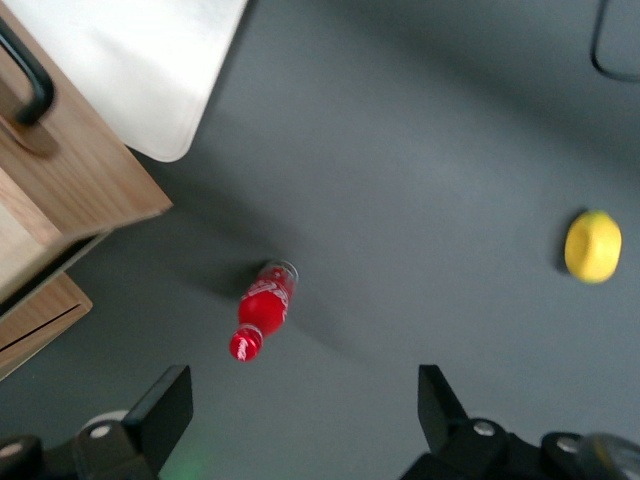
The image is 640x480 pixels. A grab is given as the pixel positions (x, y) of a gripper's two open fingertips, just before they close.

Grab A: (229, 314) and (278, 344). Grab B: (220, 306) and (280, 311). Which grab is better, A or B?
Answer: A

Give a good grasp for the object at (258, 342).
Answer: [[227, 321], [274, 343]]

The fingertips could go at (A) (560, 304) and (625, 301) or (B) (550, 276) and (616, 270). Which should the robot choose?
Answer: B

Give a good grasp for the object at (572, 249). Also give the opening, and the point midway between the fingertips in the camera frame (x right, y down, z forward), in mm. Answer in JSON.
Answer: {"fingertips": [[557, 235], [620, 261]], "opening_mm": 89, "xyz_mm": [332, 10, 479]}

